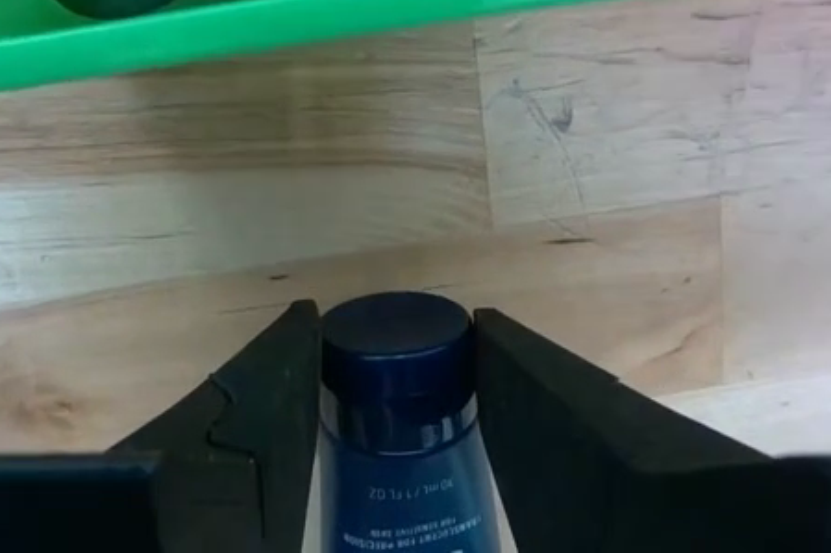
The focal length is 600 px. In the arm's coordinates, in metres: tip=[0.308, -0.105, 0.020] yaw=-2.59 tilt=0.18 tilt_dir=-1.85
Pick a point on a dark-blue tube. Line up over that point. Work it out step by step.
Dark-blue tube: pixel (406, 476)
Where the gripper would land: (395, 330)
Error right in the image ≈ -0.001 m
Error up in the image ≈ -0.022 m
Image right, in the arm's axes = (cos(yaw), sin(yaw)) = (cos(-2.59), sin(-2.59)) = (-0.852, -0.524)
Image up, in the arm's axes = (-sin(yaw), cos(yaw)) = (0.524, -0.852)
Move = error right · image right + error up · image up = -0.001 · (-0.852, -0.524) + (-0.022) · (0.524, -0.852) = (-0.011, 0.019) m
New position = tip + move = (0.308, -0.105) + (-0.011, 0.019) = (0.297, -0.086) m
Length of the move = √((-0.011)² + 0.019²) = 0.022 m
Lined up before the move (within 0.02 m)? 0.022 ≥ 0.02, so no
